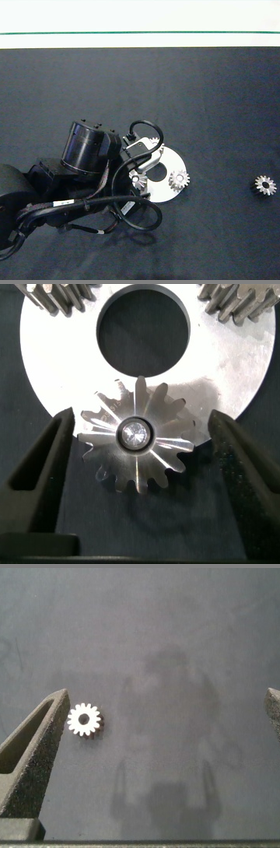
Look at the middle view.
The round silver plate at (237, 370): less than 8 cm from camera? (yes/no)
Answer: No
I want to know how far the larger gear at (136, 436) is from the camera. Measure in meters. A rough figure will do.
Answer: 0.11 m
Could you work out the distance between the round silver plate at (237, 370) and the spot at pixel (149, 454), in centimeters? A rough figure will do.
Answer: 7 cm
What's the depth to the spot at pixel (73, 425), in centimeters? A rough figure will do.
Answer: 11 cm
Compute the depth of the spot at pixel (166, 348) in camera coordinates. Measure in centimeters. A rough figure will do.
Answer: 14 cm
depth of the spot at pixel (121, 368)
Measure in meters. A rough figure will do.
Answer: 0.14 m
